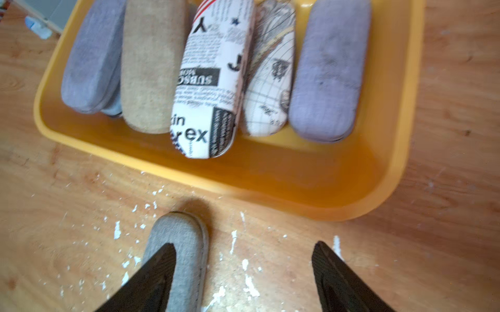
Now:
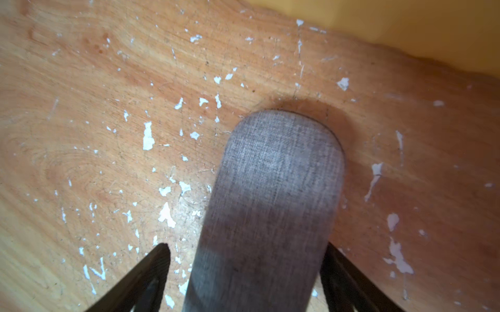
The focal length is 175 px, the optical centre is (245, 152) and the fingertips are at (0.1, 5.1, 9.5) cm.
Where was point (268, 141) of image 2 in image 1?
[164, 232]
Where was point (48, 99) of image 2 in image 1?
[61, 213]
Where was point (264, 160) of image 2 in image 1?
[161, 242]
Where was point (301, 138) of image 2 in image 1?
[177, 229]
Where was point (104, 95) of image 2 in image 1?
[94, 207]
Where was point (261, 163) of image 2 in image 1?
[160, 243]
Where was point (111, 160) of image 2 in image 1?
[95, 248]
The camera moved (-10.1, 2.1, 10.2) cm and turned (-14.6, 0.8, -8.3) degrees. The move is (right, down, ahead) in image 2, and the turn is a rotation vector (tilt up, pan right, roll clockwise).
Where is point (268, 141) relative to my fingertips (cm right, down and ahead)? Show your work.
Match in image 1: (164, 232)
Lens distortion: small
Corrected for the turn = (164, 232) rotated by (14.6, -0.8, 8.3) degrees = (160, 172)
Shift in x = 160 - 268 = -108 px
Pixels from centre = 160 - 245 = -85 px
Depth = (focal length * move right - pixels from centre * move ahead) / shift = (175 * (-10.1) - (-85) * 10.2) / (-108) = (-1767.5 - (-867)) / (-108) = -900.5 / (-108) = 8.3 cm
Right of the camera = (x - centre x) * depth / focal length = (268 - 245) * 8.3 / 175 = 1.1 cm
Down from the camera = (y - centre y) * depth / focal length = (141 - 152) * 8.3 / 175 = -0.5 cm
From the fingertips = (right, down, depth) - fingertips = (1.1, -0.5, 8.3) - (0.1, 5.1, 9.5) = (1.0, -5.6, -1.2) cm
Between the fingers? no
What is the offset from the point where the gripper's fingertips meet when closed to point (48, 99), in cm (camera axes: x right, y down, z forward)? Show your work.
Match in image 1: (61, 213)
Lens distortion: small, but non-square pixels can throw off triangulation
Depth by eye ≈ 15.2 cm
Right of the camera ≈ -17.1 cm
Down from the camera ≈ -4.3 cm
From the fingertips = (right, down, depth) - fingertips = (-17.1, -4.3, 15.2) - (0.1, 5.1, 9.5) = (-17.2, -9.4, 5.7) cm
Between the fingers? no
